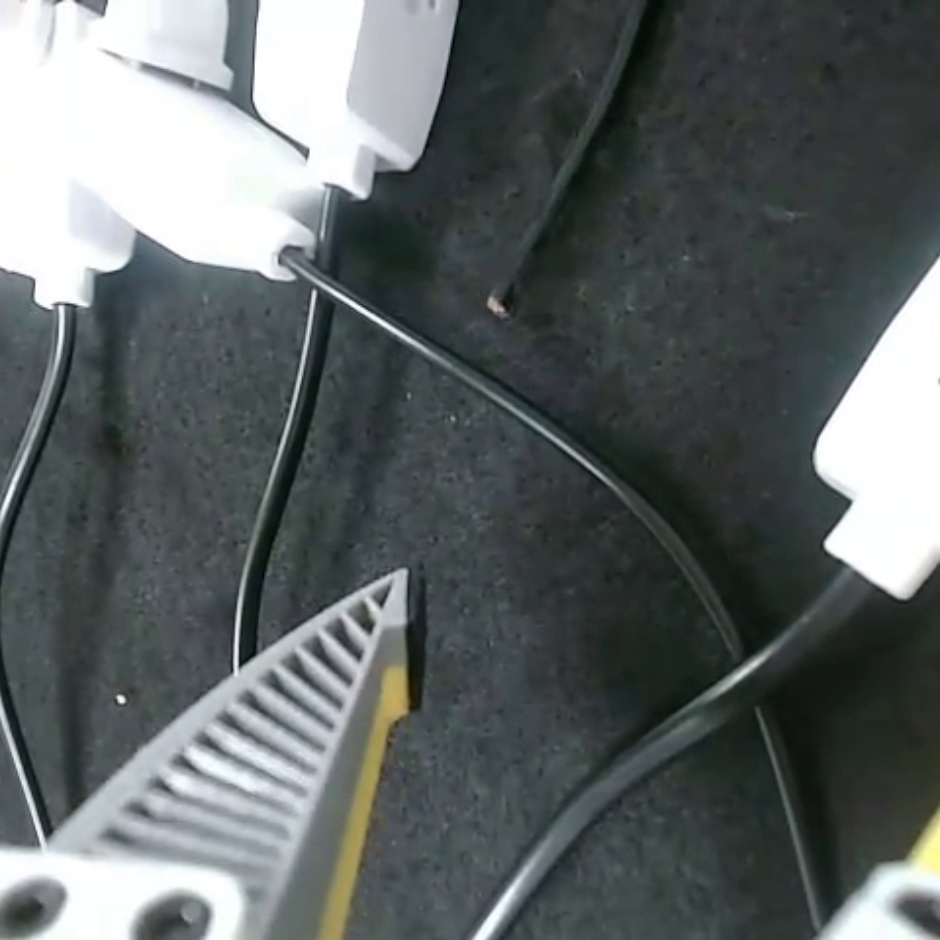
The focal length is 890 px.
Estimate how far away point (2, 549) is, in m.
0.189
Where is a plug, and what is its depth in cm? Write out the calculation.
Location: (349, 69)
Edge pixels: (253, 98), (439, 98)
Span in the image = 439 - 253 = 186 px
Actual span ≈ 3.2 cm
Distance = focal length * actual span / span in the image = 890 * 3.2 / 186 = 15.3 cm
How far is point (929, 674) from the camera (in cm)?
12.0
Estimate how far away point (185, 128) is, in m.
0.155
